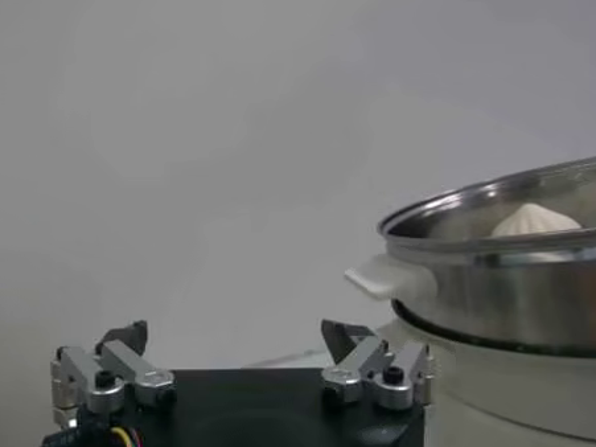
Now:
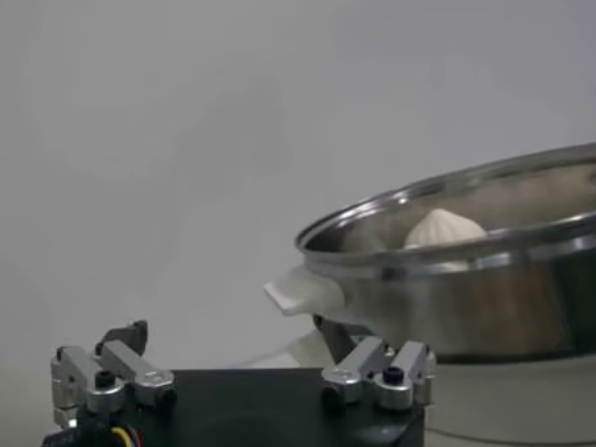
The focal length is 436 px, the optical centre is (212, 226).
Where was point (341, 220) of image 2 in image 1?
[425, 210]
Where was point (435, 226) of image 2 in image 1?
[527, 220]
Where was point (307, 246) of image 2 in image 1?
[391, 232]
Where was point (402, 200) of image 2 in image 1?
[491, 193]
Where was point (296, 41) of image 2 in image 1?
[380, 29]
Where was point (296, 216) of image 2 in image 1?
[369, 207]
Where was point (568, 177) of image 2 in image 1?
out of view
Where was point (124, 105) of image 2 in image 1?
[205, 91]
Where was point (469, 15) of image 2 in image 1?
out of view
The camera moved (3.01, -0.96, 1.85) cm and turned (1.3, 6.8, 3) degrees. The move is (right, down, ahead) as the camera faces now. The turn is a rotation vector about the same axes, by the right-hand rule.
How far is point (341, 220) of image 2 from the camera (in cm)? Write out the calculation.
Same point in image 1: (425, 210)
Lens distortion: small
Corrected for the turn = (425, 210) rotated by (-1.3, -6.8, -3) degrees = (363, 211)
Shift in x = 363 - 341 = 22 px
Pixels from centre = 363 - 212 = 151 px
Depth = (focal length * move right - pixels from centre * move ahead) / shift = (436 * 3.01 - 151 * 1.85) / 22 = (1312.36 - 279.35) / 22 = 1033.01 / 22 = 47.0 cm
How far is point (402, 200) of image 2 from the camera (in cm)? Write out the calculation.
Same point in image 1: (491, 193)
Lens distortion: small
Corrected for the turn = (491, 193) rotated by (-1.3, -6.8, -3) degrees = (421, 192)
Shift in x = 421 - 402 = 19 px
Pixels from centre = 421 - 212 = 209 px
Depth = (focal length * move right - pixels from centre * move ahead) / shift = (436 * 3.01 - 209 * 1.85) / 19 = (1312.36 - 386.65) / 19 = 925.71 / 19 = 48.7 cm
